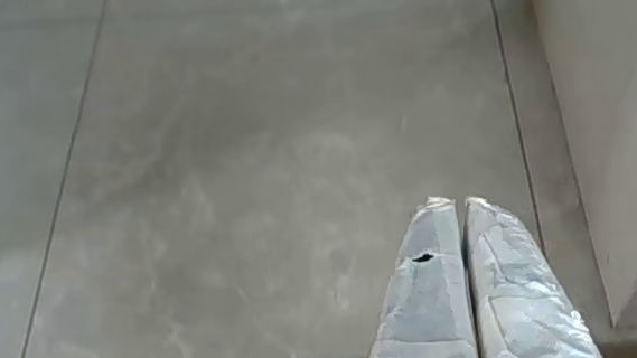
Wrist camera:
Find the depth of pixel (11, 8).
A) 326 centimeters
B) 124 centimeters
C) 76 centimeters
D) 201 centimeters
=> B
distance from camera to pixel (494, 3)?
A) 114 centimeters
B) 58 centimeters
C) 29 centimeters
=> A
What distance is pixel (410, 126) from the camera at?
A) 100 centimeters
B) 159 centimeters
C) 253 centimeters
=> A
I'd like the distance from the camera to pixel (263, 152).
A) 861 centimeters
B) 204 centimeters
C) 420 centimeters
D) 100 centimeters
=> D
Depth estimate for pixel (16, 26), please.
A) 121 centimeters
B) 309 centimeters
C) 193 centimeters
=> A
Work out how far pixel (620, 33) is from the camera's viewpoint.
A) 71 centimeters
B) 33 centimeters
C) 152 centimeters
D) 16 centimeters
=> A
